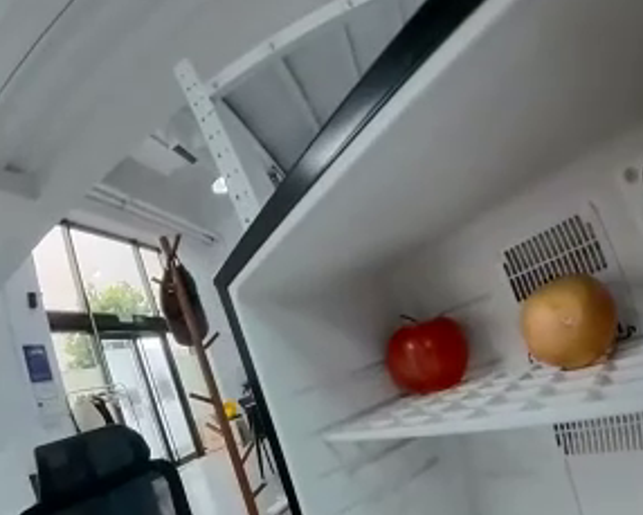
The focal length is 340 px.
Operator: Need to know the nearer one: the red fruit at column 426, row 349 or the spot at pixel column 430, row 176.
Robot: spot at pixel column 430, row 176
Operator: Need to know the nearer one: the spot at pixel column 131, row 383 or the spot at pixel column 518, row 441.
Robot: spot at pixel column 518, row 441
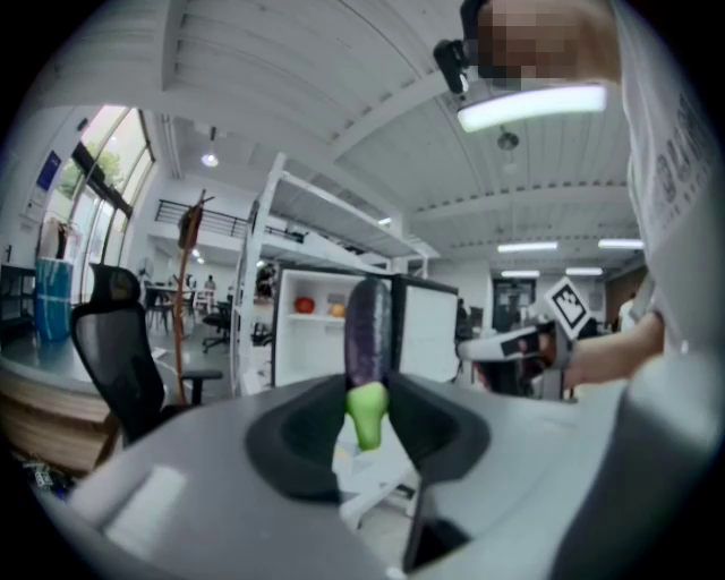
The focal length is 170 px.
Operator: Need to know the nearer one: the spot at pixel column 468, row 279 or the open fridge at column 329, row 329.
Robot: open fridge at column 329, row 329
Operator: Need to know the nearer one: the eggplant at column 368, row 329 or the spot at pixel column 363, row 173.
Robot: eggplant at column 368, row 329
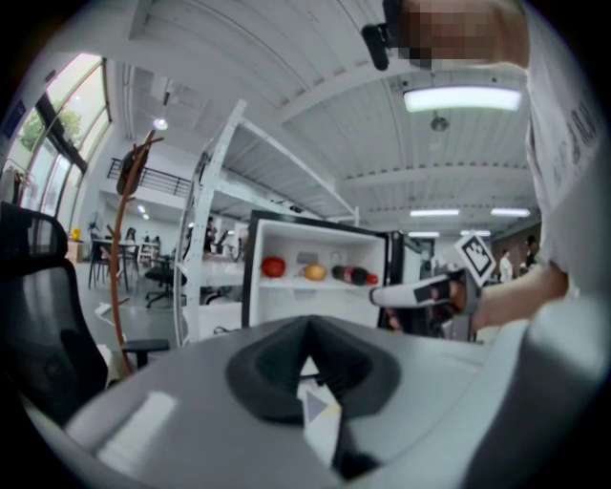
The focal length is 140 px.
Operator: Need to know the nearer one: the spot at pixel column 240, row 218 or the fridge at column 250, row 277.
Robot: fridge at column 250, row 277
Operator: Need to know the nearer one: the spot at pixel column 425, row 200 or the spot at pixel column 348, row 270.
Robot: spot at pixel column 348, row 270
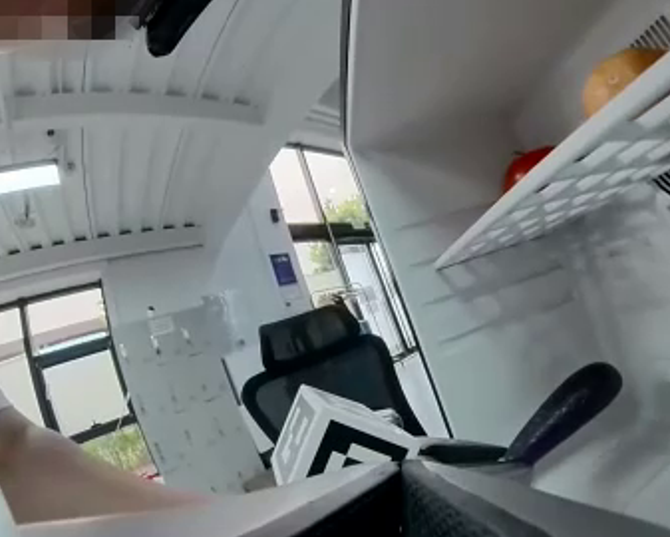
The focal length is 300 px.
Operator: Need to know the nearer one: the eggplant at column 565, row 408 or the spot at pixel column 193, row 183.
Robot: eggplant at column 565, row 408
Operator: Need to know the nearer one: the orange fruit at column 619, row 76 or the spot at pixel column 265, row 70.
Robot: orange fruit at column 619, row 76
